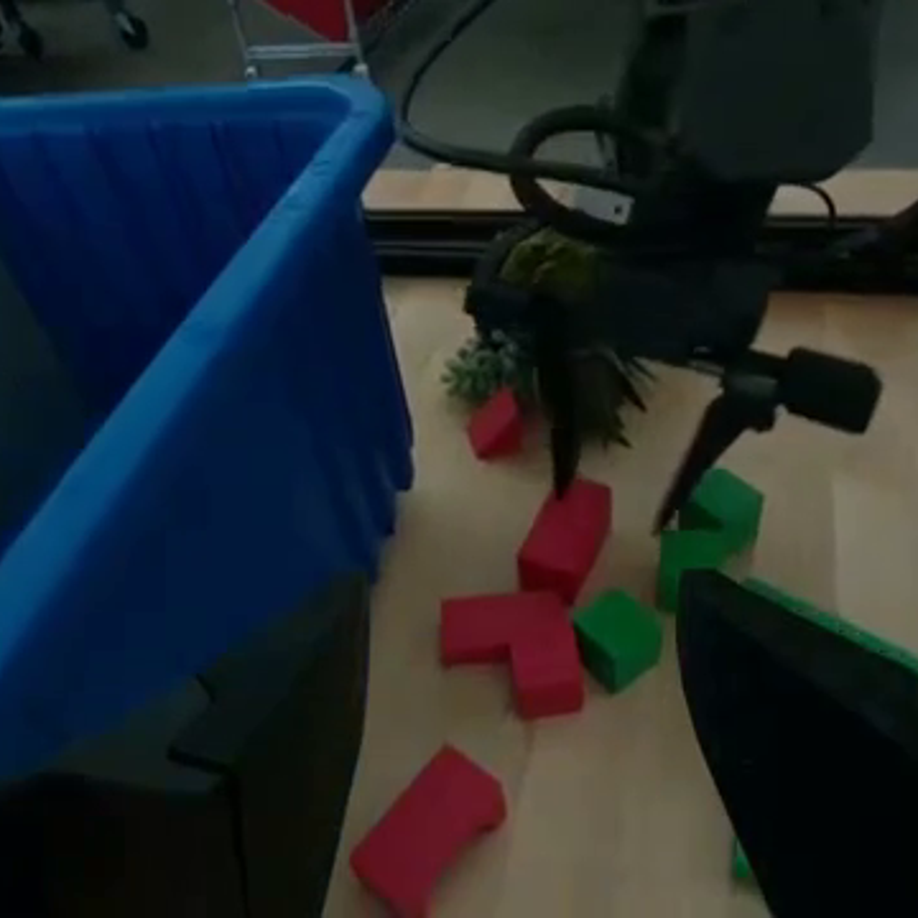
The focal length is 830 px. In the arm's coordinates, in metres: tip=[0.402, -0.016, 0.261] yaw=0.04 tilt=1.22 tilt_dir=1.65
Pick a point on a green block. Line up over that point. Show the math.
Green block: pixel (618, 626)
Where the gripper would land: below the image
Error right in the image: about 0.040 m
Error up in the image: about 0.171 m
Image right, in the arm's axes = (cos(yaw), sin(yaw)) = (cos(0.04), sin(0.04)) = (0.999, 0.040)
Image up, in the arm's axes = (-sin(yaw), cos(yaw)) = (-0.040, 0.999)
Move = error right * image right + error up * image up = 0.040 * (0.999, 0.040) + 0.171 * (-0.040, 0.999) = (0.033, 0.172) m
New position = tip + move = (0.402, -0.016) + (0.033, 0.172) = (0.435, 0.156) m
Length of the move = sqrt(0.033^2 + 0.172^2) = 0.175 m
Lined up before moving (within 0.02 m)? 0.175 >= 0.02, so no
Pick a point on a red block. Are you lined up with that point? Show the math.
Red block: pixel (447, 807)
Where the gripper would land: below the image
Error right in the image: about -0.038 m
Error up in the image: about 0.089 m
Image right, in the arm's axes = (cos(yaw), sin(yaw)) = (cos(0.04), sin(0.04)) = (0.999, 0.040)
Image up, in the arm's axes = (-sin(yaw), cos(yaw)) = (-0.040, 0.999)
Move = error right * image right + error up * image up = -0.038 * (0.999, 0.040) + 0.089 * (-0.040, 0.999) = (-0.042, 0.087) m
New position = tip + move = (0.402, -0.016) + (-0.042, 0.087) = (0.360, 0.071) m
Length of the move = sqrt((-0.042)^2 + 0.087^2) = 0.097 m
Lined up (within 0.02 m)? 0.097 >= 0.02, so no
